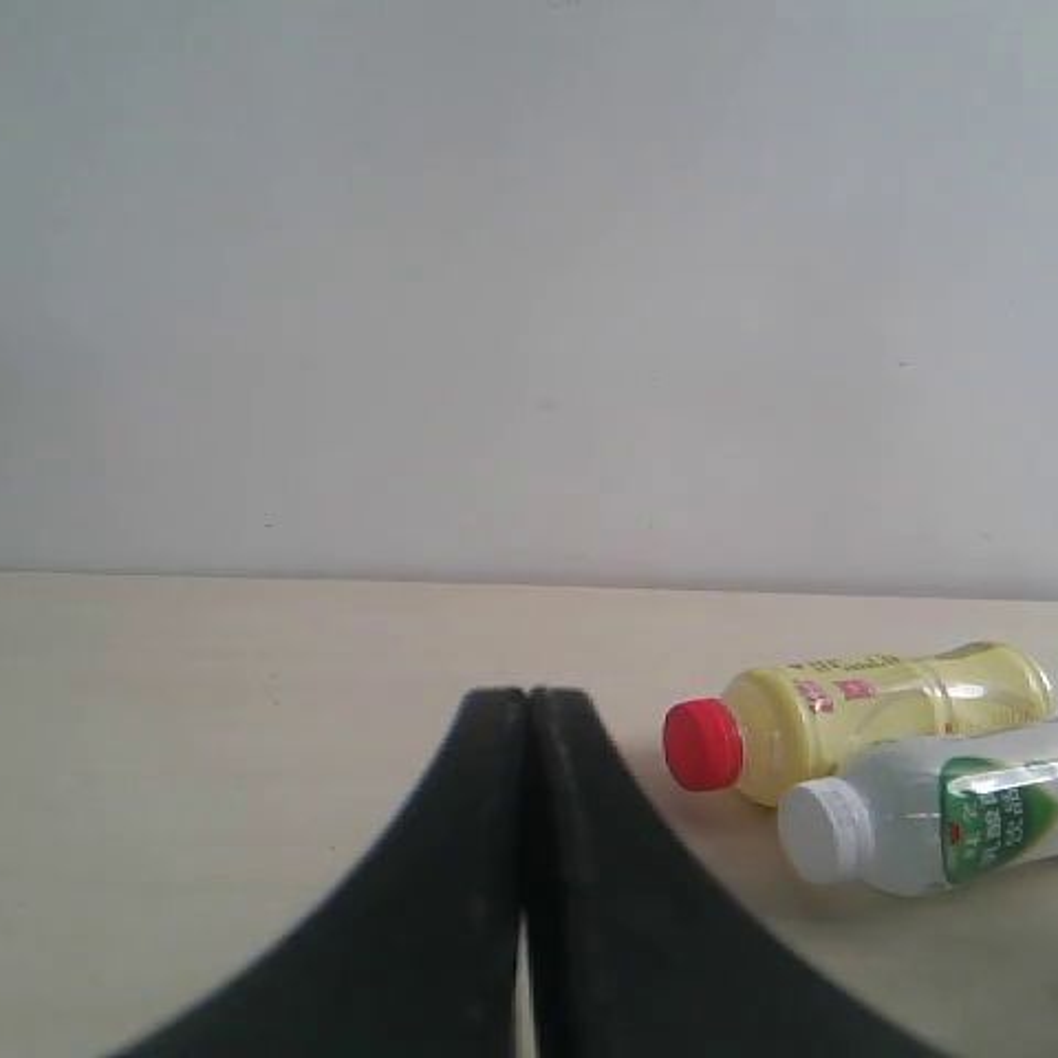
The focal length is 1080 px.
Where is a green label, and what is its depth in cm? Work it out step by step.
Location: (997, 816)
Endpoints: (999, 764), (1003, 865)
Apparent size = sqrt((1003 - 999)^2 + (865 - 764)^2) = 101 px
Actual size: about 4.1 cm
Distance from the camera = focal length * actual size / apparent size = 1080 * 4.1 / 101 = 43.8 cm
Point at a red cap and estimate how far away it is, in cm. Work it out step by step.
Location: (702, 743)
Endpoints: (703, 699), (703, 790)
Apparent size = 790 - 699 = 91 px
Actual size: about 4.0 cm
Distance from the camera = focal length * actual size / apparent size = 1080 * 4.0 / 91 = 47.5 cm
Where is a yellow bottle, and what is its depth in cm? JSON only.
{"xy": [785, 726], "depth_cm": 48.8}
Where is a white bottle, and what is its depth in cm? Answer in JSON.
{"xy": [918, 816], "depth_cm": 43.6}
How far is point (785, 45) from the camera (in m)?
0.637
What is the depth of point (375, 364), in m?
0.669
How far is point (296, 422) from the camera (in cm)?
67.4
